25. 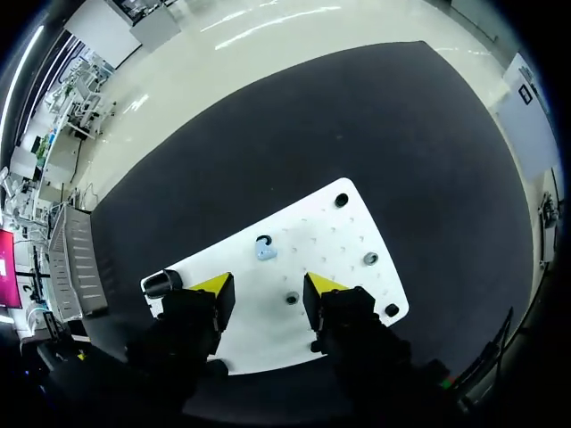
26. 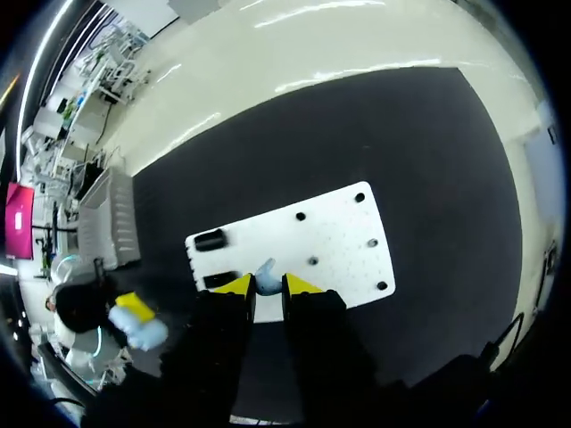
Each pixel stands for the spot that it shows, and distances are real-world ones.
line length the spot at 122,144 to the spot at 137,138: 451 mm.
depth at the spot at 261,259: 255 mm.
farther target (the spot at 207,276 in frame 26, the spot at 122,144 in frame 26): The spot at 122,144 in frame 26.
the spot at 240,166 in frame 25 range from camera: 204 mm.
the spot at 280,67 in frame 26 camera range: 1194 mm.
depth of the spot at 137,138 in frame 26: 1655 mm.
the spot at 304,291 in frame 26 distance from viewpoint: 93 mm.
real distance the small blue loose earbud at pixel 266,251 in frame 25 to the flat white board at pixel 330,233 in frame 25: 61 mm.
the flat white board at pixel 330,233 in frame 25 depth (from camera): 167 mm.
